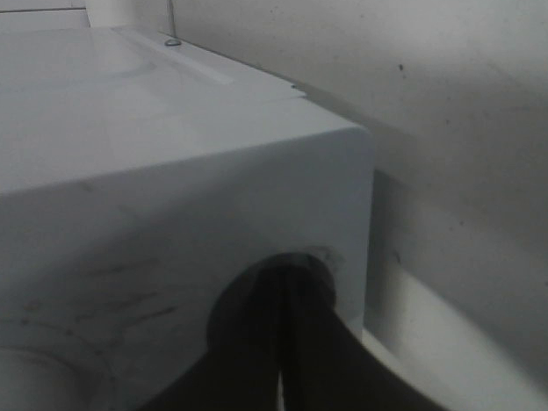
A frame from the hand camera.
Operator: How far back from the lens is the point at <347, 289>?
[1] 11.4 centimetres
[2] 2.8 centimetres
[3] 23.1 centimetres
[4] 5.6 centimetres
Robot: 1
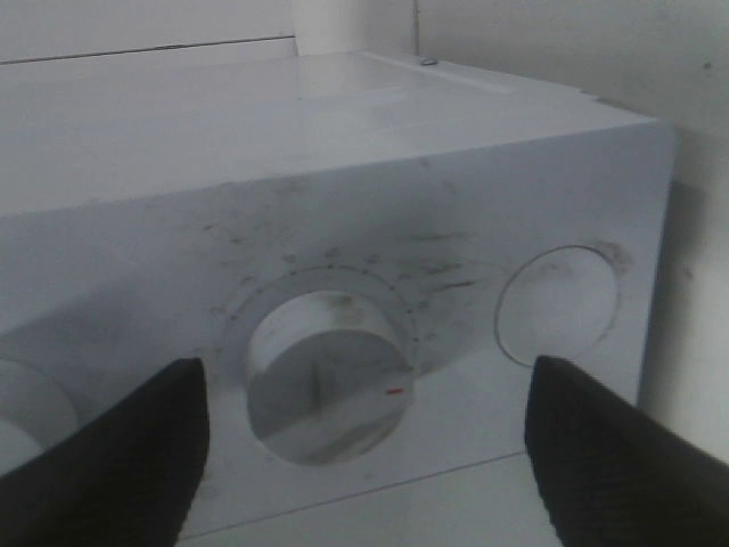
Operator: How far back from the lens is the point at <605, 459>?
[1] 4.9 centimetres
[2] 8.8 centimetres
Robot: 2
